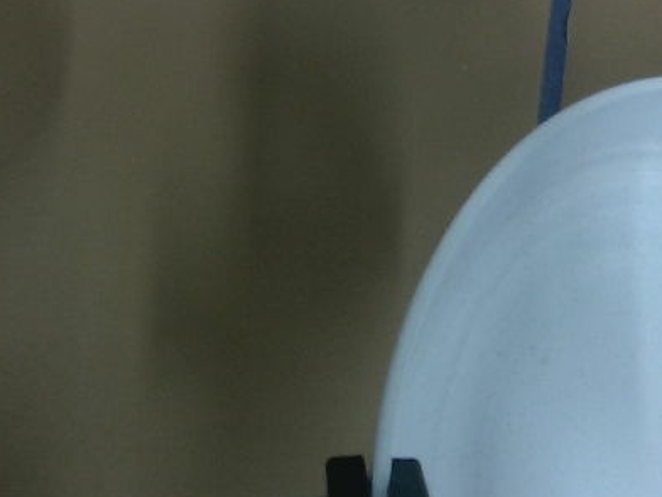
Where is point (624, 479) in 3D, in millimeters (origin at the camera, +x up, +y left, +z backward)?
(-61, -77, -210)

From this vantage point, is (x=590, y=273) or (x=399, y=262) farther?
(x=399, y=262)

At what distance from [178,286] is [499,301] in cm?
11.2

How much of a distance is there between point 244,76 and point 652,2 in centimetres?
18.0

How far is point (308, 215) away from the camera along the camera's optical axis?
0.27 meters

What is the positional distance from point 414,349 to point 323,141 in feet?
0.38

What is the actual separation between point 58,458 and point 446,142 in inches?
6.82

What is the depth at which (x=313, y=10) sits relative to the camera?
10.65 inches

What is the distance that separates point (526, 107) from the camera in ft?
1.00

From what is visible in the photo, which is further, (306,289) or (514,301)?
(306,289)

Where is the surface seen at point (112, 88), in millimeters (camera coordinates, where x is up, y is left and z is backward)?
(51, 70, -247)

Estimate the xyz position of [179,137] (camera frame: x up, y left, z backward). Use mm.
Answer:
(36, 50, -256)

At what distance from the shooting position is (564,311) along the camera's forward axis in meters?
0.20

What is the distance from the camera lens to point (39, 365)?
24.4 cm

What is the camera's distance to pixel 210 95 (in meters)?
0.26

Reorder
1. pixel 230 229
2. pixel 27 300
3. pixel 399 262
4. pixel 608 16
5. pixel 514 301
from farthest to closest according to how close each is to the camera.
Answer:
1. pixel 608 16
2. pixel 399 262
3. pixel 230 229
4. pixel 27 300
5. pixel 514 301

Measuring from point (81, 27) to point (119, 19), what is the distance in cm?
1.2

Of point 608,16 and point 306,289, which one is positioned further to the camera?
point 608,16

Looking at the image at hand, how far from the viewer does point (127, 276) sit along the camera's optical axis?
0.25 metres

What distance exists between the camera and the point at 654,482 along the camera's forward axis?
0.701 ft

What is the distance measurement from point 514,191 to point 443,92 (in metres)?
0.12

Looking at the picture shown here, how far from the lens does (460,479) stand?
191 mm

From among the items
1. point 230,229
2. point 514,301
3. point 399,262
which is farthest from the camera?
point 399,262
